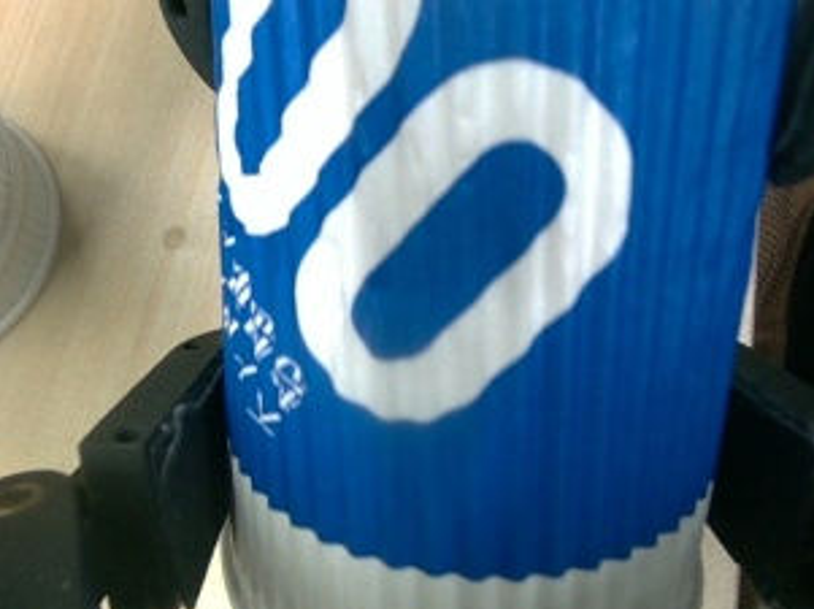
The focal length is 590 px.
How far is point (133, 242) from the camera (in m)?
0.158
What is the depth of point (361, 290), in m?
0.048
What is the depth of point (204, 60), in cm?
7.7
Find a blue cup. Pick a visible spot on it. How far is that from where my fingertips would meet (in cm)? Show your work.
Where the fingertips would meet: pixel (447, 364), depth: about 11.4 cm
Blue cup: pixel (496, 155), depth: about 4.4 cm
Forward = object depth - fingertip depth = 4.4 - 11.4 = -7.0 cm
Right of the fingertips: about -0.2 cm
Down from the fingertips: about -2.0 cm
Straight-line distance = sqrt(forward^2 + right^2 + down^2) = sqrt((-7.0)^2 + (-0.2)^2 + (-2.0)^2) = 7.3 cm
